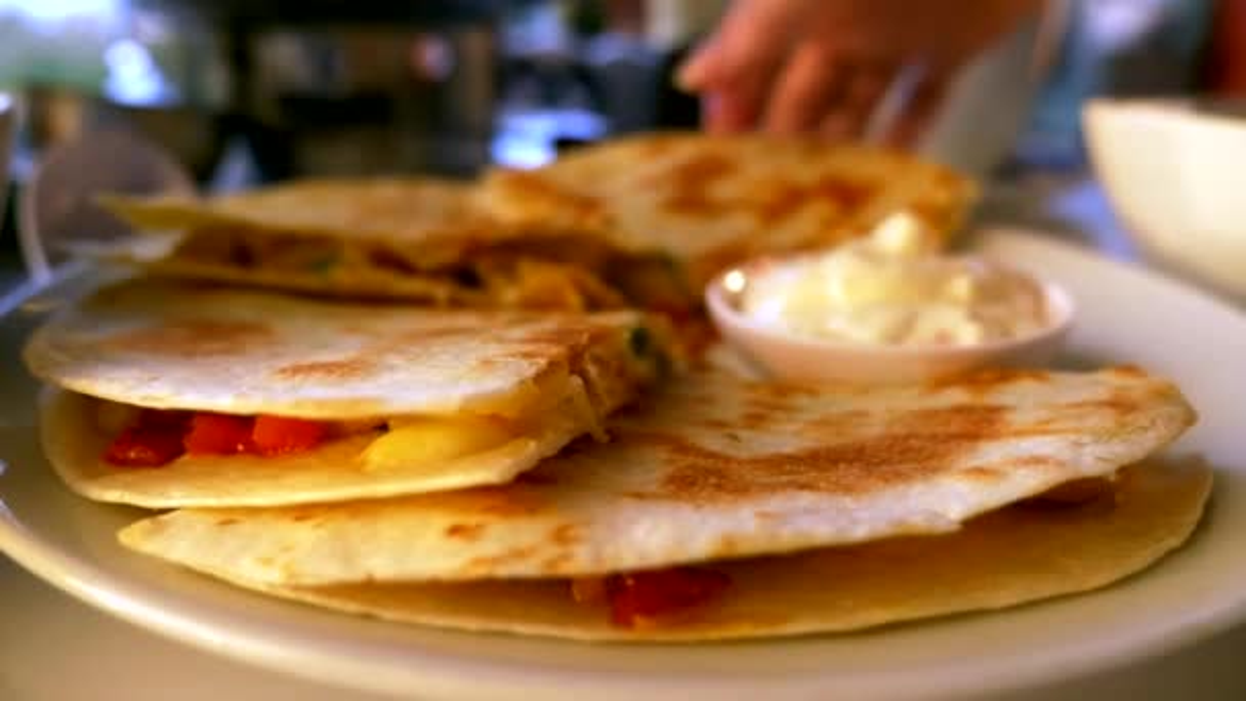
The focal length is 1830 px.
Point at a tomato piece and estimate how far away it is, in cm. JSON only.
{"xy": [660, 593], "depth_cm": 29.3}
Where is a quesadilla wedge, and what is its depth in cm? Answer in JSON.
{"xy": [835, 576], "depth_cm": 30.3}
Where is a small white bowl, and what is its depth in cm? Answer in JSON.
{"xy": [878, 355], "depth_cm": 40.4}
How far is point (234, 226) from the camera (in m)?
0.460
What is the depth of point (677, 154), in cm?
56.7
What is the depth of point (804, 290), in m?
0.433
